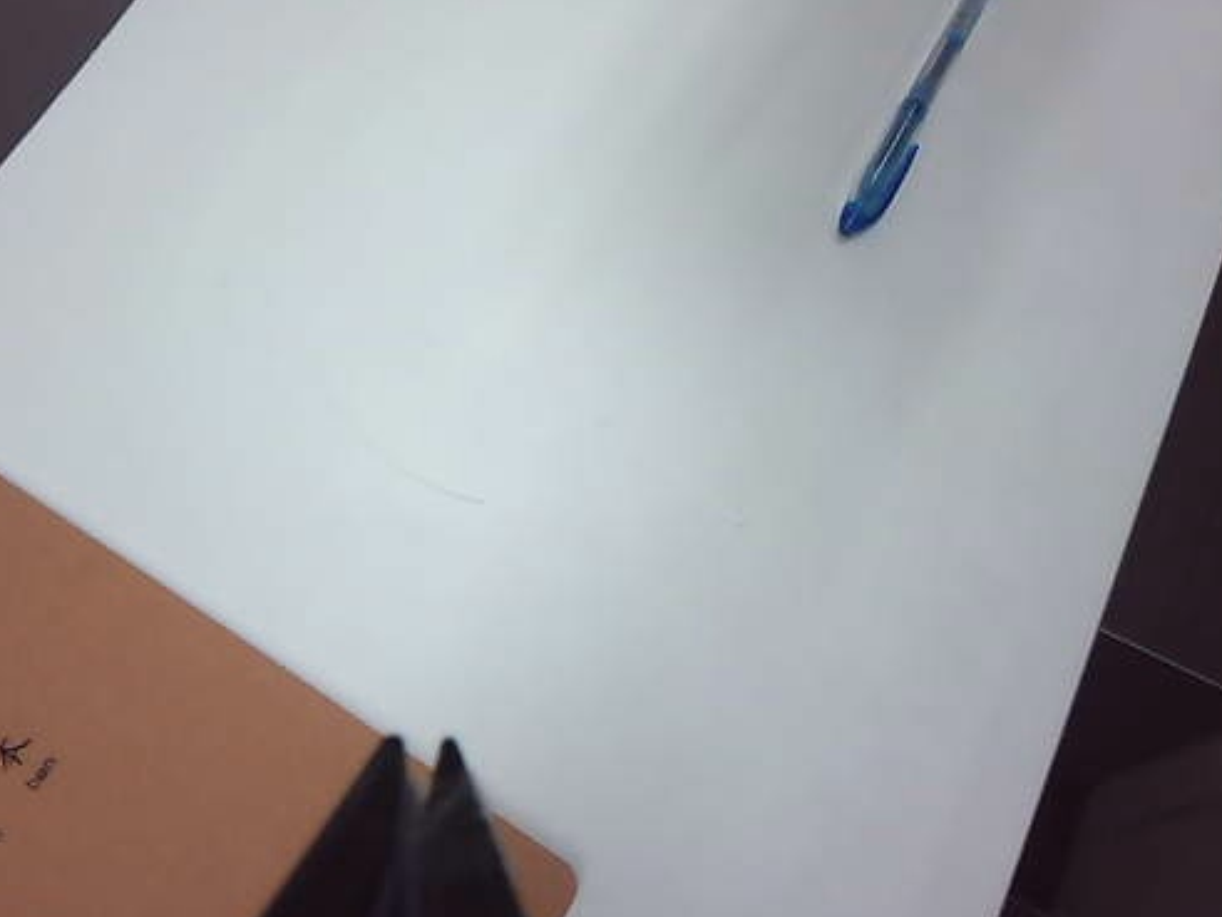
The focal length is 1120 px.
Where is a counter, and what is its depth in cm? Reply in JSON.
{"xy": [530, 356], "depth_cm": 41.7}
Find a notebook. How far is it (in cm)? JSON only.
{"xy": [85, 714], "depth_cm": 36.4}
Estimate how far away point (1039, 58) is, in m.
0.467
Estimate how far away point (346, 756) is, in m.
0.359
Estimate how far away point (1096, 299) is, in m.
0.421
